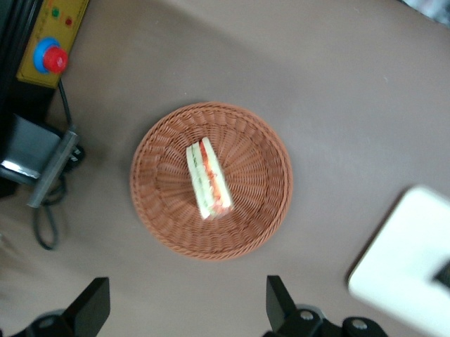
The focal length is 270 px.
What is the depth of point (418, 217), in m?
0.566
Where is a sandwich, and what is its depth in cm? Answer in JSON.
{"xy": [208, 180], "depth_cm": 45.4}
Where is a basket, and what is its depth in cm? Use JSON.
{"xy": [256, 210], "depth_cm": 54.7}
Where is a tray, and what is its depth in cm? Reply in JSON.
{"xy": [408, 267], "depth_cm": 58.4}
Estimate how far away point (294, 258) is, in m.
0.580
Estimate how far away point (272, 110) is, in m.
0.528
